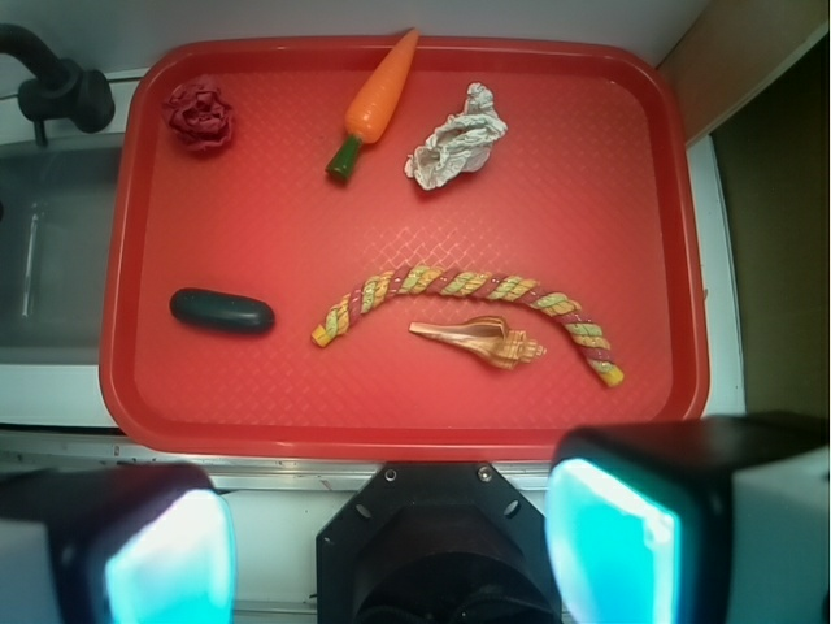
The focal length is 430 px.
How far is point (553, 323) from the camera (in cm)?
26.7
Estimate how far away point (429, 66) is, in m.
0.289
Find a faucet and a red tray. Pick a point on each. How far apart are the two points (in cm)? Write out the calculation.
Faucet: at (52, 83), depth ≈ 24.2 cm
Red tray: at (404, 434), depth ≈ 25.7 cm
Offset in the image plane ≈ 30.8 cm
Depth offset = 25.7 - 24.2 = 1.5 cm
Distance = √(offset in the image plane² + depth offset²) = √(30.8² + 1.5²) = 30.8 cm
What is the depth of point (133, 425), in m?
0.250
